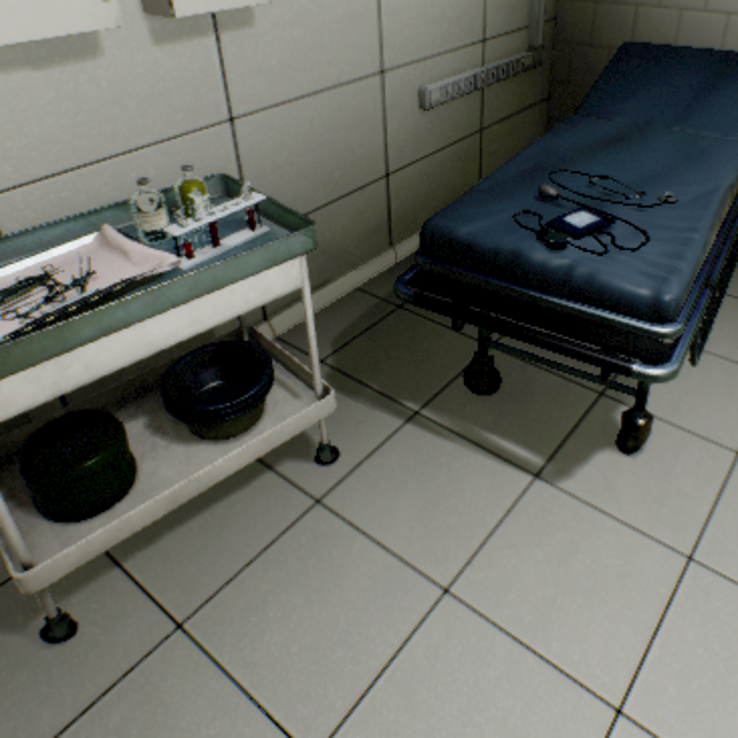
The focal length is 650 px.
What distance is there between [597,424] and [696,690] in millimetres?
893

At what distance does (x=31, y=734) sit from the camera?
1.73 meters

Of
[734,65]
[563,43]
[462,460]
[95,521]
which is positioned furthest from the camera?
[563,43]

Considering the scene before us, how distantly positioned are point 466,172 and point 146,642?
8.75 ft

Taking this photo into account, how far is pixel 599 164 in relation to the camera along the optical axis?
7.03 ft

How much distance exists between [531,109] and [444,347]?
1964 mm

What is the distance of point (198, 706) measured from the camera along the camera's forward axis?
5.68 ft

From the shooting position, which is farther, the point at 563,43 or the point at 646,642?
the point at 563,43

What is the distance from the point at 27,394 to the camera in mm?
1473

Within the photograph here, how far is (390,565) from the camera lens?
1966mm

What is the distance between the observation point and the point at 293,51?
2305mm

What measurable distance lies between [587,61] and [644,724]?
11.2 feet

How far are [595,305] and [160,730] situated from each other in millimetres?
1441

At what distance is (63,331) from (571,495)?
60.0 inches

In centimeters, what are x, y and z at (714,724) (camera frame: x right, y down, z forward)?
(81, 80, 157)

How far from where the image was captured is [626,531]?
77.7 inches

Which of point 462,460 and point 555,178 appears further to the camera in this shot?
point 462,460

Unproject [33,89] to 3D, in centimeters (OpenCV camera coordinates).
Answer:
(-91, -77, 176)

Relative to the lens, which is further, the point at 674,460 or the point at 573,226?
the point at 674,460

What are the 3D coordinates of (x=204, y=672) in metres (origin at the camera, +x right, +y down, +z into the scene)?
(-0.39, 0.72, 1.79)

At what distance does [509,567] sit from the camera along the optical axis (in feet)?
6.31

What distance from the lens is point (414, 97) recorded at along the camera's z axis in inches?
114

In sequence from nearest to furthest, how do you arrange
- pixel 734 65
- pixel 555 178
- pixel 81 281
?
1. pixel 81 281
2. pixel 555 178
3. pixel 734 65
